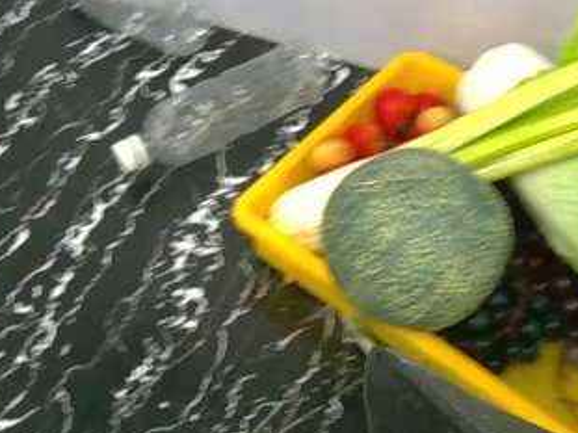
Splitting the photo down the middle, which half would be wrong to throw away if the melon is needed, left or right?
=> right
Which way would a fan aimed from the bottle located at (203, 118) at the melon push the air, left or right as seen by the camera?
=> right
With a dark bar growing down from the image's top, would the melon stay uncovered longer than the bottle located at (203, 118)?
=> yes
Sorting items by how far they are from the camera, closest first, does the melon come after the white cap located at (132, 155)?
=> no
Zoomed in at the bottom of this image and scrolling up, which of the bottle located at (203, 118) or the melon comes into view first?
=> the melon
